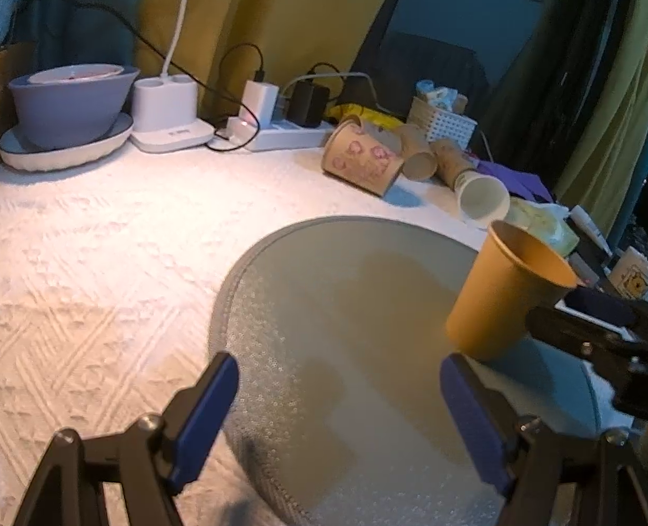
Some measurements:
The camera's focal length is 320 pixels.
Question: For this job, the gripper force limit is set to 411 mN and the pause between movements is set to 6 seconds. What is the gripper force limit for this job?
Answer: The gripper force limit is 411 mN.

Question: Which is at a greater distance from the camera, the cup seen at x=510, y=292 or the spot at pixel x=328, y=478?
Answer: I think the cup seen at x=510, y=292.

Question: Estimate depth: the spot at pixel x=391, y=349. (in mm)
Answer: Roughly 190 millimetres from the viewpoint.

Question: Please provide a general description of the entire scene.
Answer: A table covered with a white textured cloth holds a round grey mat, with black and blue gripper fingers visible near the bottom and right edges. A plain orange-brown cup tilts over the mat, and several other cups lie on their sides behind it. Further back are a bluish-purple pot on a white saucer, a power strip with plugged-in adapters, a small white basket and some clutter in front of curtains.

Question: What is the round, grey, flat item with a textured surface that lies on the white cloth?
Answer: A round mat

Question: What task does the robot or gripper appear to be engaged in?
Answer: Handling paper cups

Question: How much is the distance from the spot at pixel x=416, y=508 to the spot at pixel x=337, y=243 in mm?
Answer: Close to 204 millimetres.

